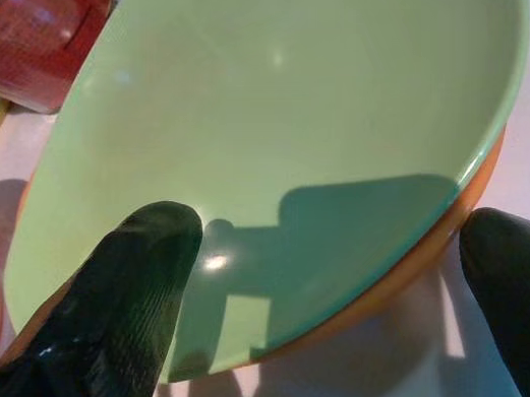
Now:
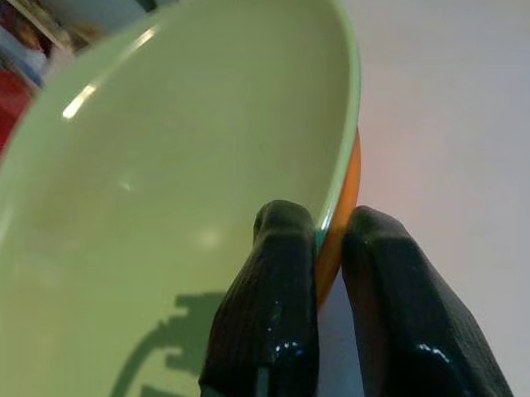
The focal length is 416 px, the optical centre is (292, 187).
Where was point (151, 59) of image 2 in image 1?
out of view
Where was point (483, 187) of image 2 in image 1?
out of view
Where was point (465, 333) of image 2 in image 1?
on the gripper
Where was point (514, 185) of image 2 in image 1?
out of view
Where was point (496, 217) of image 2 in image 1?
out of view
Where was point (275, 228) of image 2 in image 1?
on the gripper
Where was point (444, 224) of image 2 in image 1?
out of view
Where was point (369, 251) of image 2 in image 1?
on the gripper
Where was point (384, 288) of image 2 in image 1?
on the gripper
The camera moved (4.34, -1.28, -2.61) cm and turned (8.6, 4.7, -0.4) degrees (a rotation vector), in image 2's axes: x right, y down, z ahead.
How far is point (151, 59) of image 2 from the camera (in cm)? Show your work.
Match in image 1: out of view, so can't triangulate
Depth ≈ 21.3 cm
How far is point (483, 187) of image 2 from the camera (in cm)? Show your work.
Match in image 1: out of view, so can't triangulate
Depth ≈ 13.9 cm
